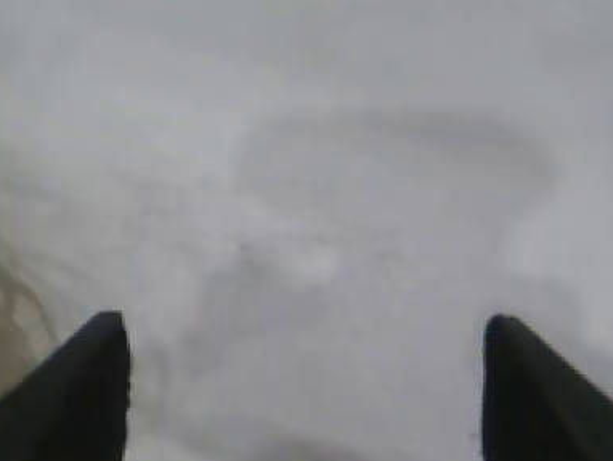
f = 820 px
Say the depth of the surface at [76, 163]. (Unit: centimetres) 23.5 centimetres.
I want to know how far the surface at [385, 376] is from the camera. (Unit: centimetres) 22.3 centimetres.
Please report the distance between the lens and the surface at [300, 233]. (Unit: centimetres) 22.7 centimetres.
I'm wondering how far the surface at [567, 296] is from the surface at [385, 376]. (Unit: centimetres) 5.2 centimetres.
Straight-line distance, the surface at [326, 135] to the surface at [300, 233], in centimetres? 2.8 centimetres.
